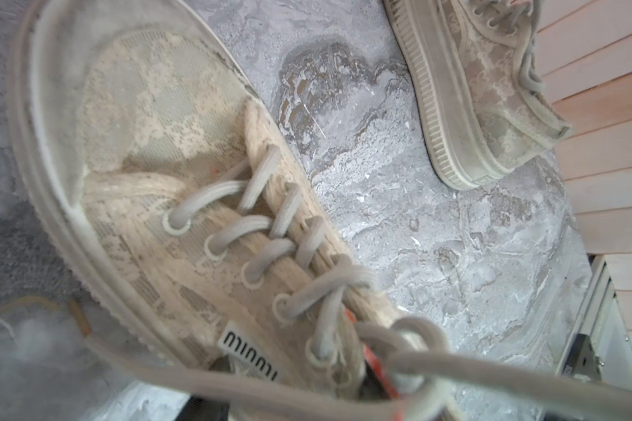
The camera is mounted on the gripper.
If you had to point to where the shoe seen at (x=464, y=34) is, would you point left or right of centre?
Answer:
right
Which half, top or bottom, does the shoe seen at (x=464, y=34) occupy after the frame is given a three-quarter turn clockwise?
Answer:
top
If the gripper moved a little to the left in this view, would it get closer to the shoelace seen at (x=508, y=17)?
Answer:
no
